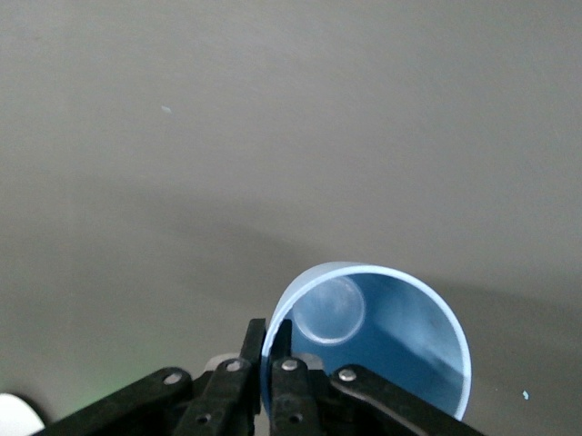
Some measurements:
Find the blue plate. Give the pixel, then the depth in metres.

not in this picture

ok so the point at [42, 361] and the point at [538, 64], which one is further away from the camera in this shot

point at [42, 361]

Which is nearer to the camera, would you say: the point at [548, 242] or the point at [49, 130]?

point at [548, 242]

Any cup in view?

yep

